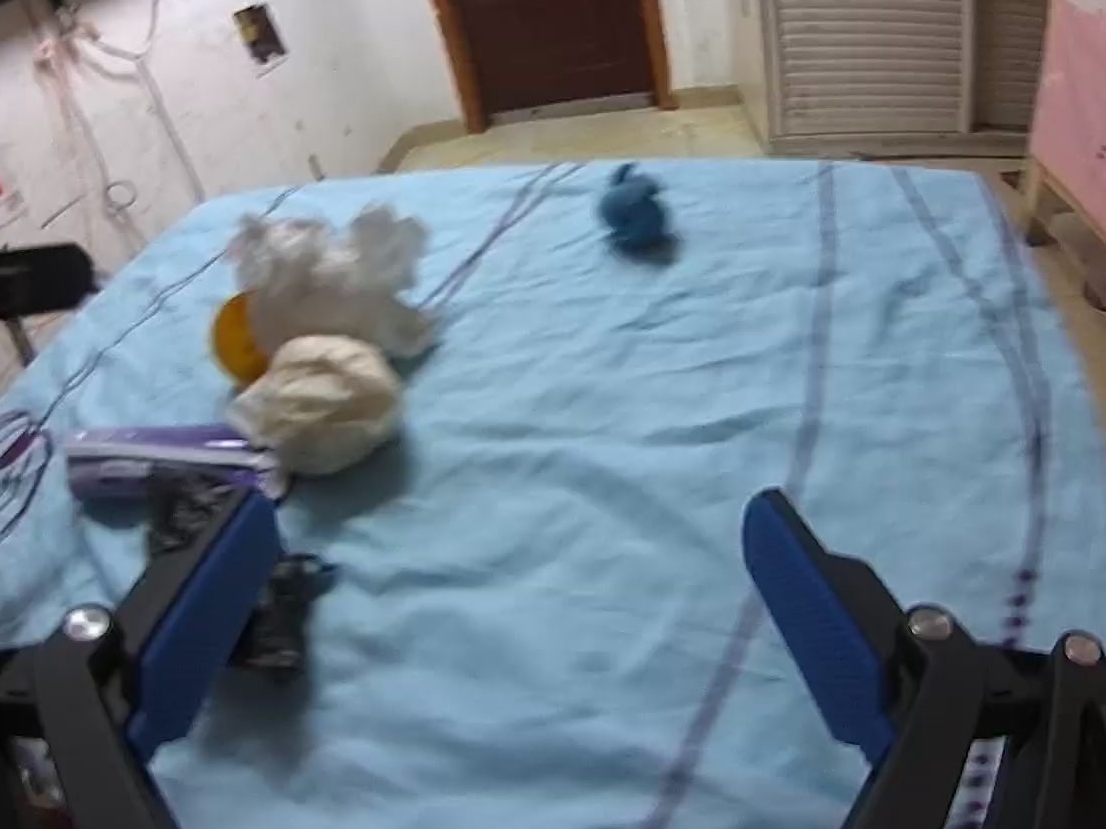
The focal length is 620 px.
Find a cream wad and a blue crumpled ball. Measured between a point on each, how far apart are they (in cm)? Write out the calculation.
Cream wad: pixel (324, 401), depth ≈ 19.7 cm
Blue crumpled ball: pixel (634, 211), depth ≈ 26.8 cm
Gap across the image ≈ 14.0 cm
Depth gap = 26.8 − 19.7 = 7.1 cm
Straight-line distance = √(gap across the image² + depth gap²) = √(14.0² + 7.1²) = 15.7 cm
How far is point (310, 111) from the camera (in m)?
1.937
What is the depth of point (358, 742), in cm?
13.0
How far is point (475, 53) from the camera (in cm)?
244.5
